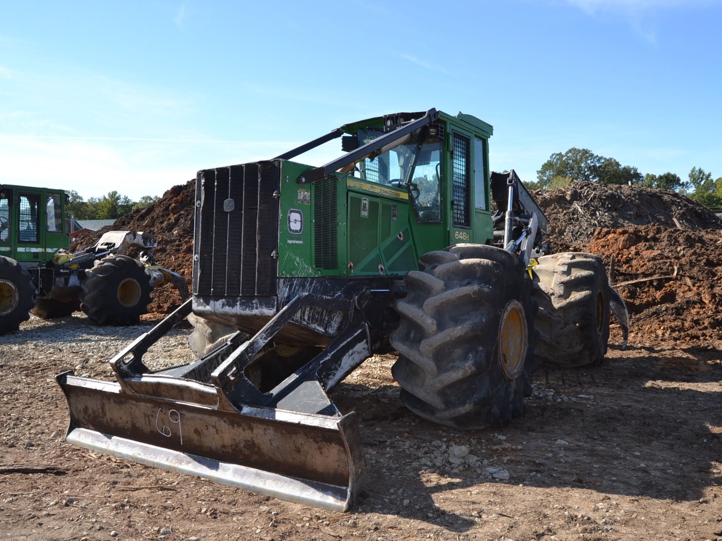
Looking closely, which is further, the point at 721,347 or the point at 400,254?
the point at 721,347

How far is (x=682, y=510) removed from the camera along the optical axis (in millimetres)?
3904

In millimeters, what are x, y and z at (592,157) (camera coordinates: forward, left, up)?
(61987, -22202, 10859)

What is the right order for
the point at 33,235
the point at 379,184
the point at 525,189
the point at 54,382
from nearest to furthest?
1. the point at 379,184
2. the point at 54,382
3. the point at 525,189
4. the point at 33,235

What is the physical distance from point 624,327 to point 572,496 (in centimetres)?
607

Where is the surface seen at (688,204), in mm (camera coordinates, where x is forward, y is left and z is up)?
(28192, -14319, 2874)

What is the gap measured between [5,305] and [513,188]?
9623mm

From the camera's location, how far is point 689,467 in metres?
4.70

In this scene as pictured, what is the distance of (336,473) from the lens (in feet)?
13.1

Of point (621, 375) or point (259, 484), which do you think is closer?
point (259, 484)

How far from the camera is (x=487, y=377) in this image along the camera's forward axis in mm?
5053

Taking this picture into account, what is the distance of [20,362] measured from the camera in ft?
30.3

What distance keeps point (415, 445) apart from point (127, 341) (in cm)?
753

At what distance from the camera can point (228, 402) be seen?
4.35m

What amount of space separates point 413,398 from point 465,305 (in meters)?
0.83

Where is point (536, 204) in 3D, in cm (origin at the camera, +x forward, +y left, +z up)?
(948, -257, 97)

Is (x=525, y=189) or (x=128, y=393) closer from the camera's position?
(x=128, y=393)

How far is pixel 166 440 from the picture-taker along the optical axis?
15.8 ft

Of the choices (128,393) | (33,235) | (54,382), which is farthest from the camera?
(33,235)

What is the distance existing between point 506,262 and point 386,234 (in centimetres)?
127

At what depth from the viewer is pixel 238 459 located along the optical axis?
4423mm

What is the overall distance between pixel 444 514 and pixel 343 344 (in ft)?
5.50

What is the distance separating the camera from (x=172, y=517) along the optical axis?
12.6 feet
